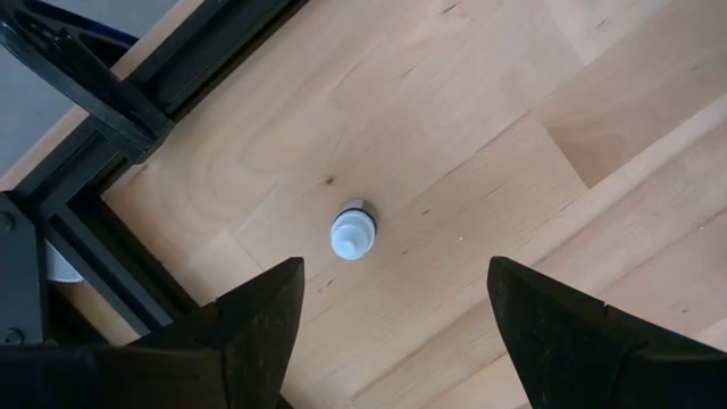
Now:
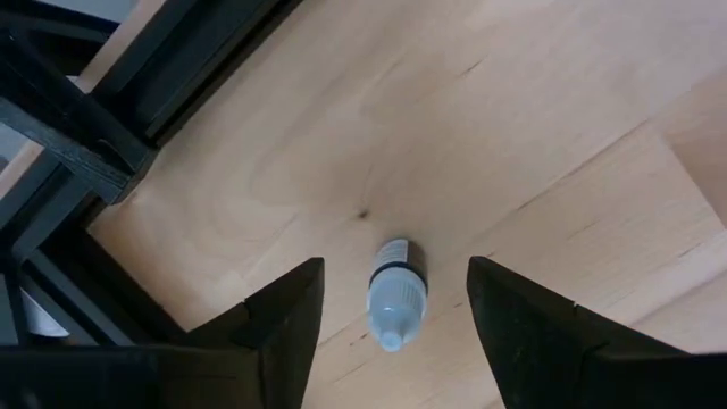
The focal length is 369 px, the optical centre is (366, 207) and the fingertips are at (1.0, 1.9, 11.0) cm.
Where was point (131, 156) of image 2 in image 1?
[155, 125]
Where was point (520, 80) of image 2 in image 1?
[443, 80]
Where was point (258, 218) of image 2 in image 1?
[248, 184]
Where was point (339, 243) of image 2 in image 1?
[310, 204]
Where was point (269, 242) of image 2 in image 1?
[256, 204]
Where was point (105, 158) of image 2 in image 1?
[136, 125]
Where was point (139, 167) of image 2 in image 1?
[160, 134]
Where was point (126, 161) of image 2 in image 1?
[151, 129]
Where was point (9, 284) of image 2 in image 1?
[38, 236]
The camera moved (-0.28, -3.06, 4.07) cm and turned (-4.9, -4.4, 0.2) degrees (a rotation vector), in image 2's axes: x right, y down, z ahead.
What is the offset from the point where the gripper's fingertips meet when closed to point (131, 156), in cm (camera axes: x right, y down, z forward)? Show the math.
Match in image 1: (155, 125)
Lens distortion: small
Corrected for the turn = (155, 125) rotated by (4.9, 4.4, -0.2) degrees = (187, 96)
Parallax in y = 96 - 156 = -60 px
Pixels from centre = 96 - 207 = -111 px
Depth = (focal length * move down - pixels from centre * move ahead) / parallax = (369 * (-3.06) - (-111) * 4.07) / (-60) = (-1129.14 - (-451.77)) / (-60) = -677.37 / (-60) = 11.3 cm
Right of the camera = (x - centre x) * depth / focal length = (131 - 366) * 11.3 / 369 = -7.2 cm
Down from the camera = (y - centre y) * depth / focal length = (156 - 207) * 11.3 / 369 = -1.6 cm
From the fingertips = (right, down, depth) - fingertips = (-7.2, -1.6, 11.3) - (1.0, 1.9, 11.0) = (-8.2, -3.5, 0.3) cm
Between the fingers? no
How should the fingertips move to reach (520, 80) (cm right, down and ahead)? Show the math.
Match in image 1: (443, 80)
Lens distortion: small
Corrected for the turn = (443, 80) rotated by (4.9, 4.4, -0.2) degrees = (476, 40)
Parallax in x = 476 - 520 = -44 px
Pixels from centre = 476 - 366 = 110 px
Depth = (focal length * move right - pixels from centre * move ahead) / parallax = (369 * (-0.28) - 110 * 4.07) / (-44) = (-103.32 - 447.7) / (-44) = -551.02 / (-44) = 12.5 cm
Right of the camera = (x - centre x) * depth / focal length = (520 - 366) * 12.5 / 369 = 5.2 cm
Down from the camera = (y - centre y) * depth / focal length = (80 - 207) * 12.5 / 369 = -4.3 cm
From the fingertips = (right, down, depth) - fingertips = (5.2, -4.3, 12.5) - (1.0, 1.9, 11.0) = (4.2, -6.2, 1.5) cm
Between the fingers? no
